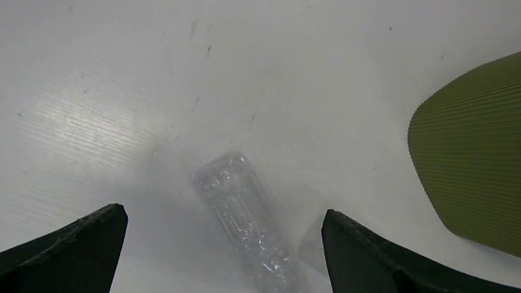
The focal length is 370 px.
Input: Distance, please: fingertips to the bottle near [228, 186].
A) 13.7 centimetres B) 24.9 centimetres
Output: B
